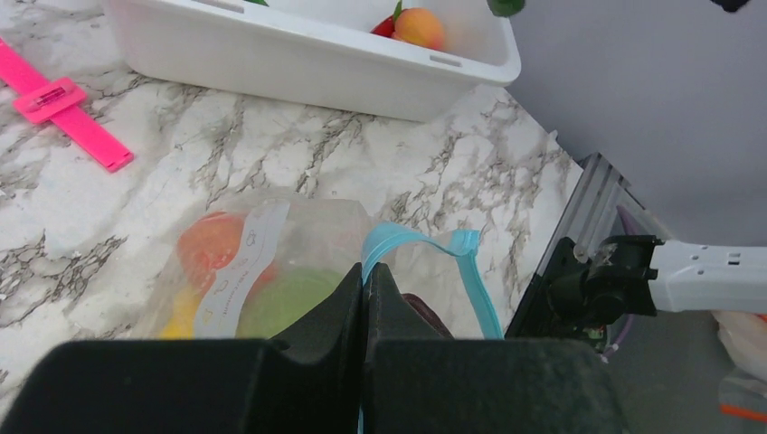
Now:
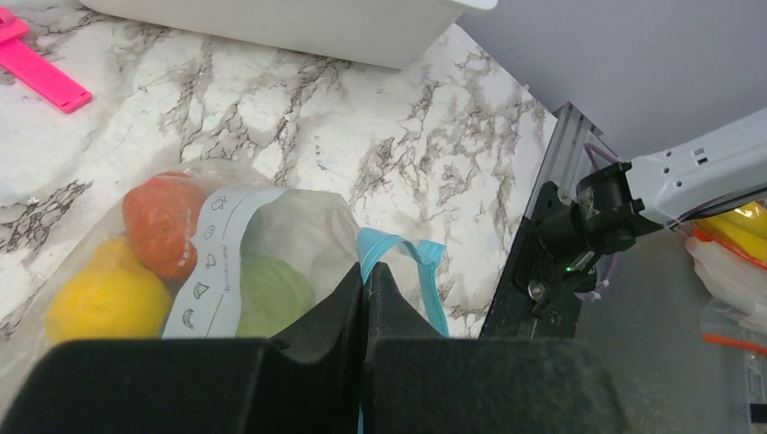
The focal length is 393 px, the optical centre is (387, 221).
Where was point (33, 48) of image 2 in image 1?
[88, 112]
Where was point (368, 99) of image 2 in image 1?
[388, 153]
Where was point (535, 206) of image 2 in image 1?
[548, 263]
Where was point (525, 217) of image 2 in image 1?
[537, 274]
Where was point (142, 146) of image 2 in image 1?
[173, 202]
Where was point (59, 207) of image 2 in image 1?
[97, 260]
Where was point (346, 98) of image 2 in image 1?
[367, 151]
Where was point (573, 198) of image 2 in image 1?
[590, 255]
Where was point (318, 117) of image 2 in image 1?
[338, 172]
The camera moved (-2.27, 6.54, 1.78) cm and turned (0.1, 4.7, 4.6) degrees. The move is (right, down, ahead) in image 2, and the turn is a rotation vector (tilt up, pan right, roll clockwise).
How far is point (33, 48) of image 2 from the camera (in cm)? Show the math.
In image 1: (88, 112)
Lens distortion: small
With the camera's turn undone = (88, 112) rotated by (-0.1, -4.7, -4.6) degrees = (25, 132)
Parallax in y = 132 − 48 = 84 px
Pixels from centre = 132 − 221 = -89 px
Depth = (focal length × move down − pixels from centre × move ahead) ÷ parallax = (393 × 6.54 − (-89) × 1.78) ÷ 84 = (2570.22 − (-158.42)) ÷ 84 = 2728.64 ÷ 84 = 32.5 cm
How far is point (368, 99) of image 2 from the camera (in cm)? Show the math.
In image 1: (388, 153)
Lens distortion: small
With the camera's turn undone = (388, 153) rotated by (-0.1, -4.7, -4.6) degrees = (350, 155)
Parallax in y = 155 − 99 = 56 px
Pixels from centre = 155 − 221 = -66 px
Depth = (focal length × move down − pixels from centre × move ahead) ÷ parallax = (393 × 6.54 − (-66) × 1.78) ÷ 56 = (2570.22 − (-117.48)) ÷ 56 = 2687.7 ÷ 56 = 48.0 cm
